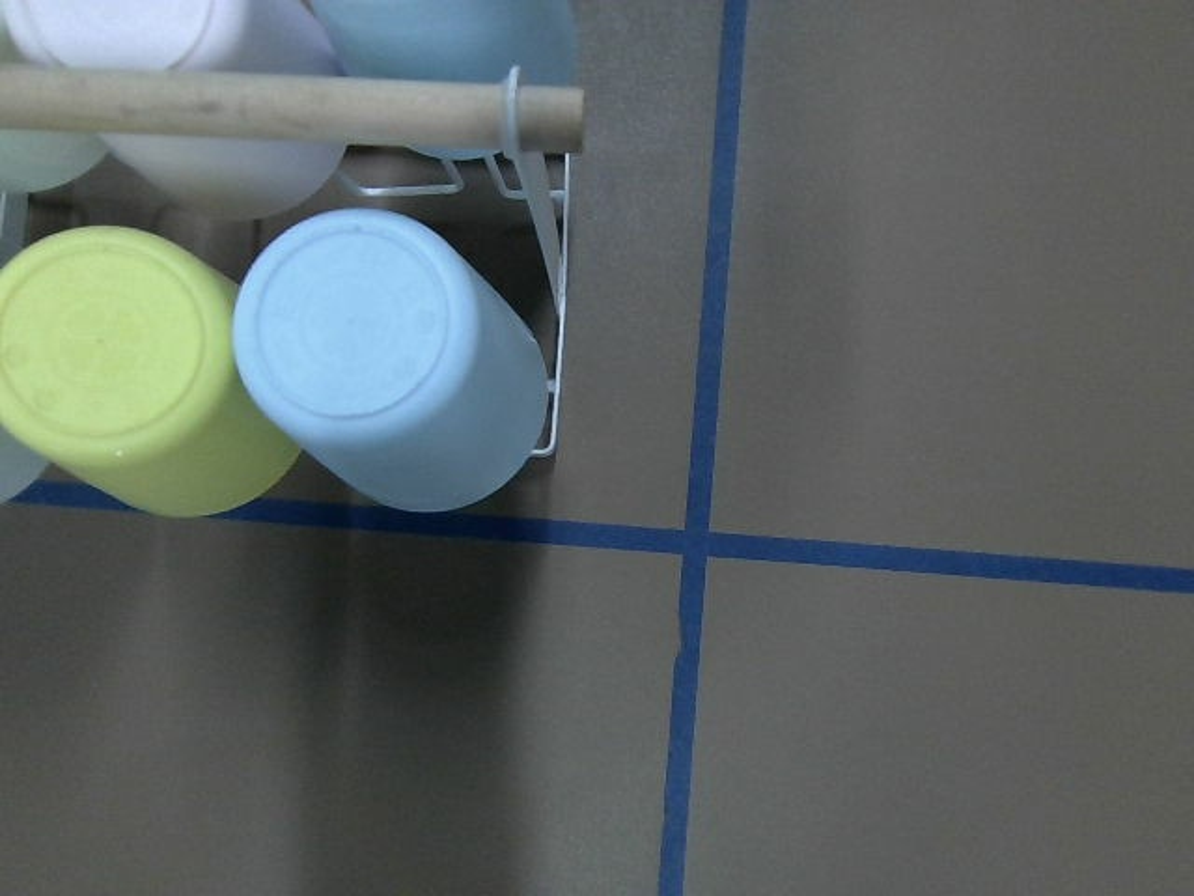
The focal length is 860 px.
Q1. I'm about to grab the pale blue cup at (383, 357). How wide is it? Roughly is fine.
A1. 59 mm

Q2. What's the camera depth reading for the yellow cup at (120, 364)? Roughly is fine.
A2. 199 mm

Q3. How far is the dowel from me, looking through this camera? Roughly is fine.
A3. 185 mm

